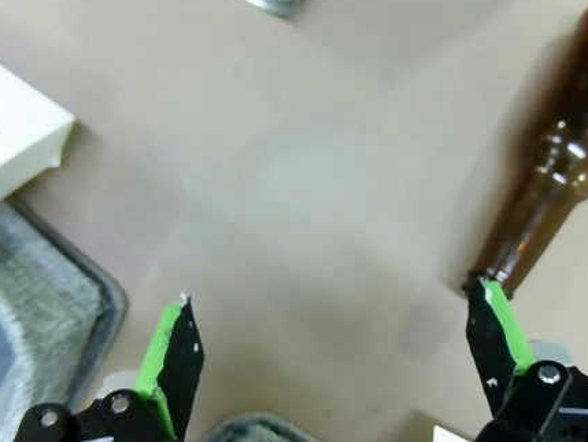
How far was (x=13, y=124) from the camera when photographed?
0.621ft

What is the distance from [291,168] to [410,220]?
6.8 centimetres

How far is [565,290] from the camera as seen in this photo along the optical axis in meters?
0.266

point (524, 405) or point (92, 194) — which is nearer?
point (524, 405)

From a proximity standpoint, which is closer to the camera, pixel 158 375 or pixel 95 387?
pixel 158 375

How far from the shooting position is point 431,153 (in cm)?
26.1

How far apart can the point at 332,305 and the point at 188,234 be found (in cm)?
8.1

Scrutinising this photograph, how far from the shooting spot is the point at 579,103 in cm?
22.5

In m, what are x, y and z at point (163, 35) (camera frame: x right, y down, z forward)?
(-0.070, -0.098, 0.249)

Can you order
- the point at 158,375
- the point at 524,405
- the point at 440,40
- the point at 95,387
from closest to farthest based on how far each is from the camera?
the point at 524,405 < the point at 158,375 < the point at 95,387 < the point at 440,40

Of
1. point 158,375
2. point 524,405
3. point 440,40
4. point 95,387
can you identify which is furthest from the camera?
point 440,40

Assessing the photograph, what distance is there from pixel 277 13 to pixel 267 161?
80mm

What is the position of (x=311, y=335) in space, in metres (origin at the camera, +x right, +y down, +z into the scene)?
(0.009, 0.059, 0.252)

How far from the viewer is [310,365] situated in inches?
9.92

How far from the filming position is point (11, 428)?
0.462 ft

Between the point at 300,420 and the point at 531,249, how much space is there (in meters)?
0.147

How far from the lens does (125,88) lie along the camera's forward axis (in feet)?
0.810

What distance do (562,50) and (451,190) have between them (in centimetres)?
12.4

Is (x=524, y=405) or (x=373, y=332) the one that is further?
(x=373, y=332)

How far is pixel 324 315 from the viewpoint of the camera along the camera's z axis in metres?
0.253

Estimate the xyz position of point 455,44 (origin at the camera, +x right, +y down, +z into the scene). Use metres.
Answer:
(0.093, -0.100, 0.264)

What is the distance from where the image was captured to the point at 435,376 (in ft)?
0.845

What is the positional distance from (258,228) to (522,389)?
0.578 feet
